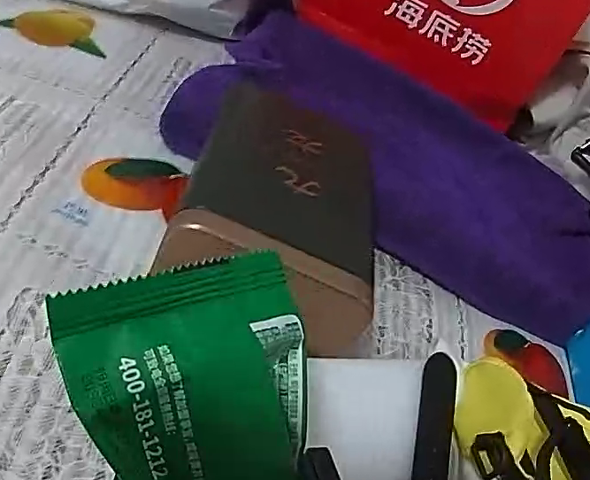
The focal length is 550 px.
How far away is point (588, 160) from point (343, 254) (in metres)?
0.416

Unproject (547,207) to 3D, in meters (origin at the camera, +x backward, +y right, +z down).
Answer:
(-0.471, 0.237, -0.037)

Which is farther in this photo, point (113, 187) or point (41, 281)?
point (113, 187)

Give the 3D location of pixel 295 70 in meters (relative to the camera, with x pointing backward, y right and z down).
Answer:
(-0.423, 0.003, -0.136)

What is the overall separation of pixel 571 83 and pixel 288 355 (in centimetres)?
51.0

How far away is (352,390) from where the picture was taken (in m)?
0.183

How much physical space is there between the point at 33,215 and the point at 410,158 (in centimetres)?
29.4

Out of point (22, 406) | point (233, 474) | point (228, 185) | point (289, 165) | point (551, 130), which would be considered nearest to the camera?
point (233, 474)

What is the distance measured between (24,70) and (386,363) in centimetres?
27.2

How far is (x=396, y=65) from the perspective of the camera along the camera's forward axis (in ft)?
1.529

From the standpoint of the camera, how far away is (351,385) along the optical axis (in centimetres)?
18.3

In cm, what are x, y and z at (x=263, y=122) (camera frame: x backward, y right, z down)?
(-24.2, -1.3, -5.3)

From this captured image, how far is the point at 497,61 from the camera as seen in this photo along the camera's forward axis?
1.477 ft

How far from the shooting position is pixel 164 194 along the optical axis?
0.898ft

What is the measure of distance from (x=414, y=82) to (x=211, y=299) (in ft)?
1.363

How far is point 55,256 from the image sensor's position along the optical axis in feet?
0.712

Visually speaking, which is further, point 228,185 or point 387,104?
point 387,104

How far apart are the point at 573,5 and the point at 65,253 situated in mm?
451

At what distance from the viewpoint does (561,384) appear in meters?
0.330

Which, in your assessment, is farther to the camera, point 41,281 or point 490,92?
point 490,92

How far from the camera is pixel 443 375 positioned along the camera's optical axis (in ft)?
0.673

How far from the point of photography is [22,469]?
15.0 centimetres

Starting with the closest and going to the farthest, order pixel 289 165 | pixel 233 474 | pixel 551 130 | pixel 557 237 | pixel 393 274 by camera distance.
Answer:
1. pixel 233 474
2. pixel 289 165
3. pixel 393 274
4. pixel 557 237
5. pixel 551 130
